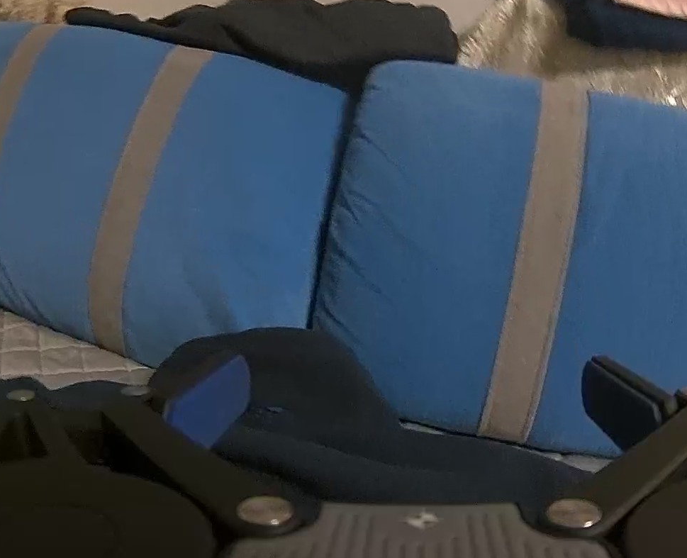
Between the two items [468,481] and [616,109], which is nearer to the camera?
[468,481]

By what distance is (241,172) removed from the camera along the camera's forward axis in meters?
0.452

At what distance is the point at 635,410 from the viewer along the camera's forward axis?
3.72 inches

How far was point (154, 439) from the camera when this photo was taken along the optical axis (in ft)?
0.252

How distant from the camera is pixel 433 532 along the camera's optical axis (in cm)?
5.5

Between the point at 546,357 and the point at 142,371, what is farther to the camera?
the point at 142,371

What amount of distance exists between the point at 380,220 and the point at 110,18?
0.397 m

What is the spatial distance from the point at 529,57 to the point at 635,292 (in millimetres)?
281

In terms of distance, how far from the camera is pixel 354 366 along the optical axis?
0.375 meters

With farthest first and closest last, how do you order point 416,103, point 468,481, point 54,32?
1. point 54,32
2. point 416,103
3. point 468,481

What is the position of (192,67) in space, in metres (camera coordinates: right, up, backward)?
(-0.152, 0.200, -0.469)

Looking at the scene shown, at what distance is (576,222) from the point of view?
15.30 inches

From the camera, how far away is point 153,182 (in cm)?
45.0

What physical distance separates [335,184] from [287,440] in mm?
241

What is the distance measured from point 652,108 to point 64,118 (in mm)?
567

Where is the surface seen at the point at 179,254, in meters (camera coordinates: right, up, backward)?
(-0.142, 0.019, -0.444)

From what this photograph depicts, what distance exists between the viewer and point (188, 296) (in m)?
0.442

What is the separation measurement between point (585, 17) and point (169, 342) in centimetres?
51.1

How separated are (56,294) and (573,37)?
590mm

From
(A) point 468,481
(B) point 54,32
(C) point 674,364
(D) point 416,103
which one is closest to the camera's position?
(A) point 468,481

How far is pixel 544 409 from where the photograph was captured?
1.303ft

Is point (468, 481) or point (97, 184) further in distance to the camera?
point (97, 184)

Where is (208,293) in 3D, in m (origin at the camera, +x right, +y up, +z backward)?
(-0.115, -0.013, -0.440)
